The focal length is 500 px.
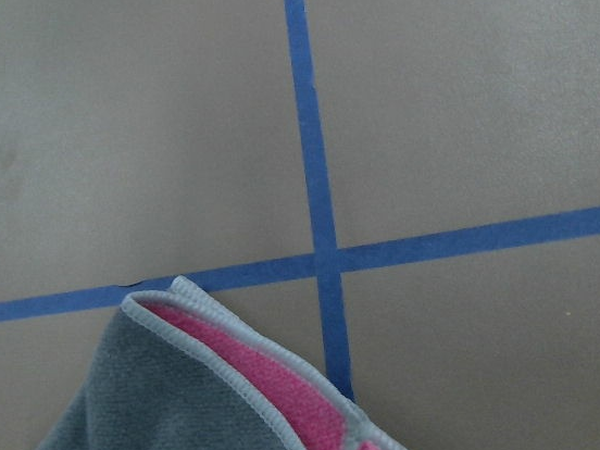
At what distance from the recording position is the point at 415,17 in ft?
0.737

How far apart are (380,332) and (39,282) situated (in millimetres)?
172

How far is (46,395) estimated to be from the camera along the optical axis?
230 mm

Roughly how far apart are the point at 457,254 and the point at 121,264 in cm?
15.2

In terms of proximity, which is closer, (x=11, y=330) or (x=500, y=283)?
(x=500, y=283)

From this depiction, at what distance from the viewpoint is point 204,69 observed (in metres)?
0.253

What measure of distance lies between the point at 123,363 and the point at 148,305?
0.079ft

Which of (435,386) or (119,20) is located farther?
(119,20)

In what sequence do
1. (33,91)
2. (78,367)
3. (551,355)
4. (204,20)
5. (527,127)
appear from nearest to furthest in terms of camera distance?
1. (551,355)
2. (527,127)
3. (78,367)
4. (204,20)
5. (33,91)

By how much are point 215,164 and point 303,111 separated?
48 millimetres

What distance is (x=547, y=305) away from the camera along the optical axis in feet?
0.585

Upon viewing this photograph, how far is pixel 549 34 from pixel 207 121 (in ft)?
0.501

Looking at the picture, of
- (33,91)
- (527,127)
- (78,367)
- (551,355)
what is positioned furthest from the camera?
(33,91)

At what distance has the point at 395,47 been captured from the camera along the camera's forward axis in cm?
22.4

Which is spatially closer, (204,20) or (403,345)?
(403,345)

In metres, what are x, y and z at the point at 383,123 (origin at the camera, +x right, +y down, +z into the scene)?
(0.035, -0.043, 0.216)

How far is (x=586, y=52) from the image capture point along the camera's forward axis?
0.198m

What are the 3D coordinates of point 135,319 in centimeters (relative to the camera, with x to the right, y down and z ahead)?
(-6.6, 3.7, 19.8)

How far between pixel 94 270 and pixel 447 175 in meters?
0.169

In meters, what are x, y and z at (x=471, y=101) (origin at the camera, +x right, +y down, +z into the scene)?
(0.070, -0.050, 0.207)

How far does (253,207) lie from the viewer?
0.224m

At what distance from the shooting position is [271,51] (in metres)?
0.243

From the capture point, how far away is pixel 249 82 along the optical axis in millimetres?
242
